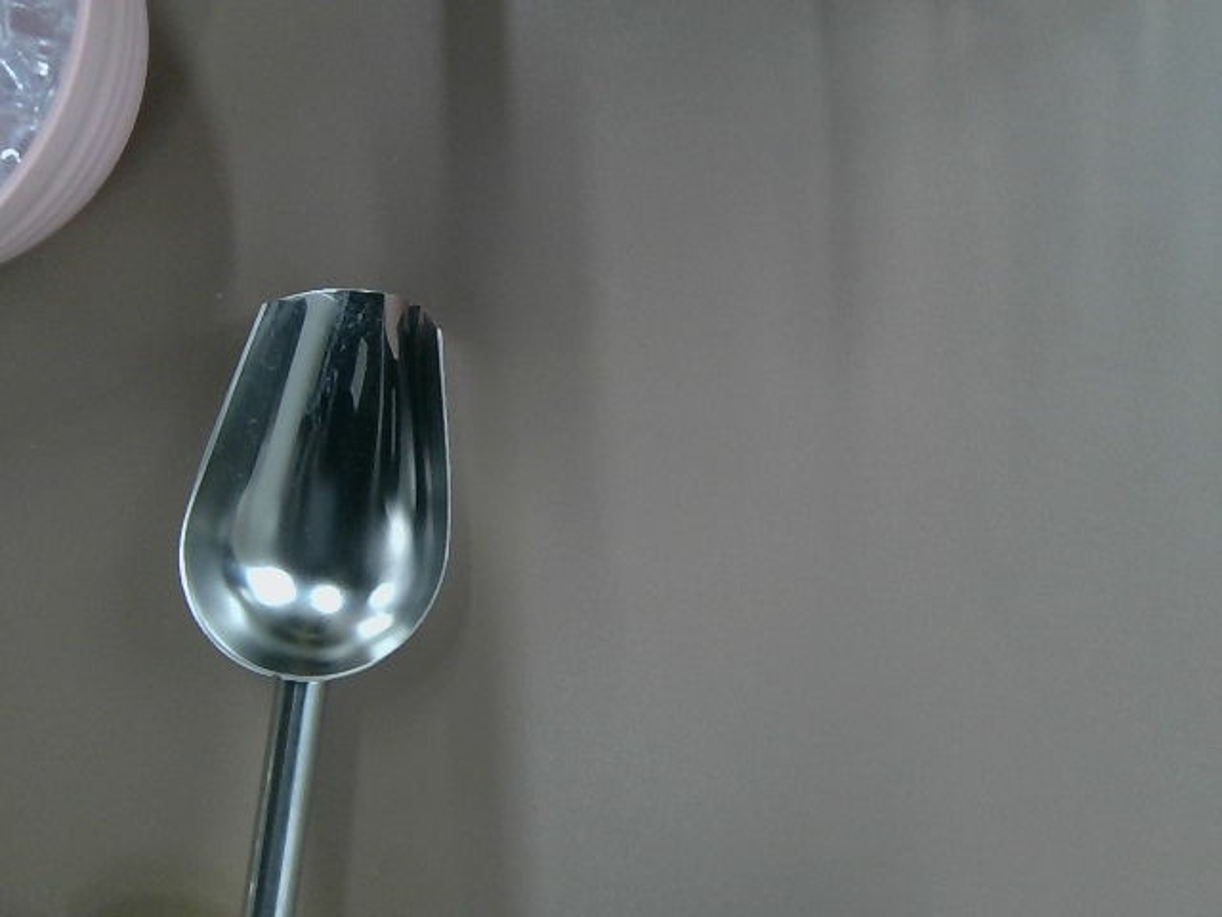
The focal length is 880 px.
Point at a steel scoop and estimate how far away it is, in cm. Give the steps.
Pixel: (325, 495)
Endpoints: (188, 603), (432, 603)
Span in the image = 432 − 188 = 244 px
Physical span ≈ 8.7 cm
Distance = focal length × physical span ÷ span in the image = 880 × 8.7 ÷ 244 = 31.4 cm
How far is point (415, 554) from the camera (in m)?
0.33
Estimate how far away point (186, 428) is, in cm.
35.7
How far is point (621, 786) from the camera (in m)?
0.36
